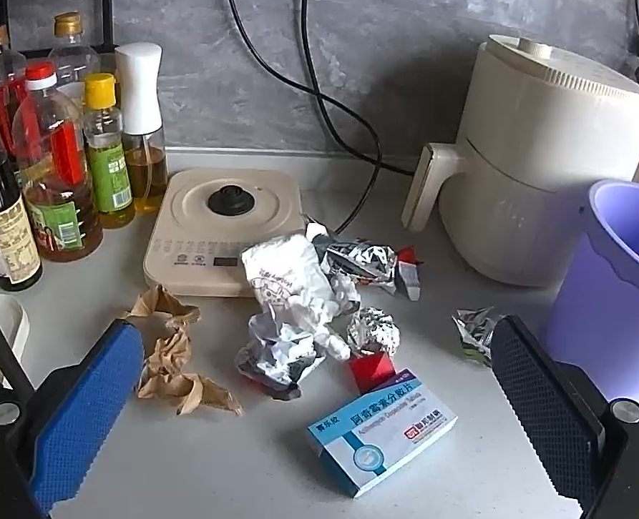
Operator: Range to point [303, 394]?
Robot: Maybe 36.1 centimeters.
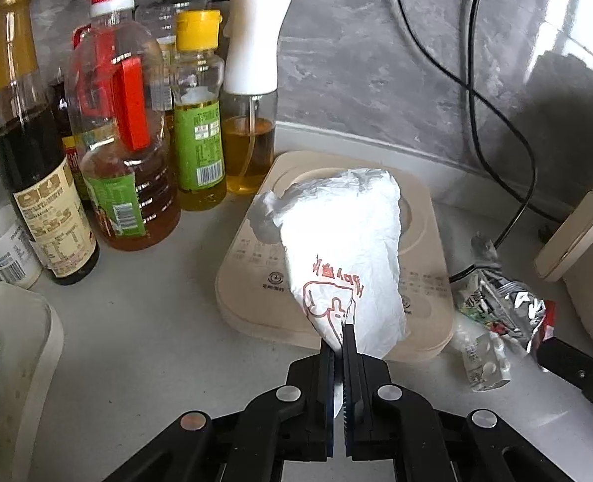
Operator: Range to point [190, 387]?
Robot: Maybe 17.0 centimeters.
